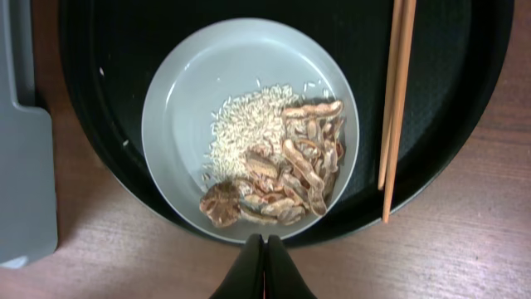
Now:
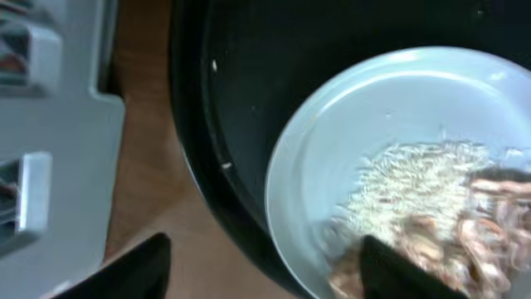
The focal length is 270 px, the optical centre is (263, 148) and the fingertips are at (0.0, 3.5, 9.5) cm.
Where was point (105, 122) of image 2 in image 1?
[34, 128]
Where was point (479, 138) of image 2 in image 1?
[284, 80]
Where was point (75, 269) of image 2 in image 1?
[30, 248]
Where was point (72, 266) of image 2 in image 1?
[27, 246]
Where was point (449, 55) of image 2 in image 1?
[243, 25]
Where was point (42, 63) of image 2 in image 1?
out of view
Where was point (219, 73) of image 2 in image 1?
[106, 75]
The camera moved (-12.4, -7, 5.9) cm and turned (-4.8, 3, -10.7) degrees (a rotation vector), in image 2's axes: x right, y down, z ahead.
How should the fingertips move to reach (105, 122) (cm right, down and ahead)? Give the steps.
In image 1: (34, 128)
Lens distortion: small
Without the rotation = (34, 128) rotated by (4.8, -3, 10.7) degrees = (15, 57)
Parallax in x = 15 − 105 = -90 px
Pixels from centre = 15 − 263 = -248 px
Depth = (focal length × move right − pixels from centre × move ahead) ÷ parallax = (270 × (-12.4) − (-248) × 5.9) ÷ (-90) = (-3348 − (-1463.2)) ÷ (-90) = -1884.8 ÷ (-90) = 20.9 cm
Right of the camera = (x − centre x) × depth ÷ focal length = (105 − 263) × 20.9 ÷ 270 = -12.2 cm
Down from the camera = (y − centre y) × depth ÷ focal length = (122 − 148) × 20.9 ÷ 270 = -2.0 cm
Offset = (right, down, depth) − fingertips = (-12.2, -2.0, 20.9) − (0.0, 3.5, 9.5) = (-12.2, -5.5, 11.4) cm
If I closed now, would that point be between the fingertips? no
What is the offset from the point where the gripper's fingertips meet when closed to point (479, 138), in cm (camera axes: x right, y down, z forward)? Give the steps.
In image 1: (284, 80)
Lens distortion: small
Without the rotation = (284, 80) rotated by (4.8, -3, 10.7) degrees = (285, 60)
Parallax in x = 285 − 479 = -194 px
Pixels from centre = 285 − 263 = 22 px
Depth = (focal length × move right − pixels from centre × move ahead) ÷ parallax = (270 × (-12.4) − 22 × 5.9) ÷ (-194) = (-3348 − 129.8) ÷ (-194) = -3477.8 ÷ (-194) = 17.9 cm
Right of the camera ≈ 14.6 cm
Down from the camera ≈ -0.7 cm
Offset = (right, down, depth) − fingertips = (14.6, -0.7, 17.9) − (0.0, 3.5, 9.5) = (14.6, -4.2, 8.4) cm
If I closed now, would that point be between the fingertips? no
